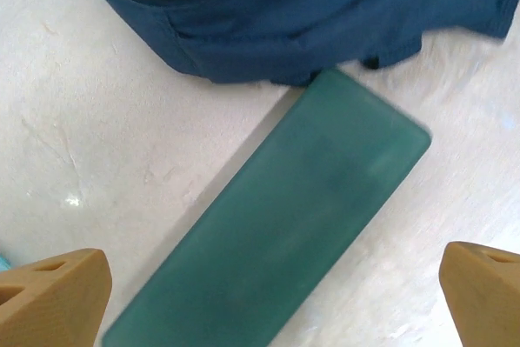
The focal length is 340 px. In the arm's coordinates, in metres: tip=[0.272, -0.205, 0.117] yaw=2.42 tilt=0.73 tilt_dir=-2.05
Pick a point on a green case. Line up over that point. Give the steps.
Green case: pixel (281, 234)
Going straight down, the gripper lands at: (303, 243)
Offset right in the picture ≈ -0.011 m
Offset up in the picture ≈ 0.004 m
Picture right, in the arm's axes = (cos(yaw), sin(yaw)) = (cos(2.42), sin(2.42)) = (-0.751, 0.661)
Picture up, in the arm's axes = (-sin(yaw), cos(yaw)) = (-0.661, -0.751)
Move = offset right × picture right + offset up × picture up = -0.011 × (-0.751, 0.661) + 0.004 × (-0.661, -0.751) = (0.006, -0.010) m
Goal = tip + move = (0.272, -0.205) + (0.006, -0.010) = (0.278, -0.215) m
Distance to move = √(0.006² + (-0.010)²) = 0.012 m
Lined up before moving (within 0.02 m)? 0.012 < 0.02, so yes
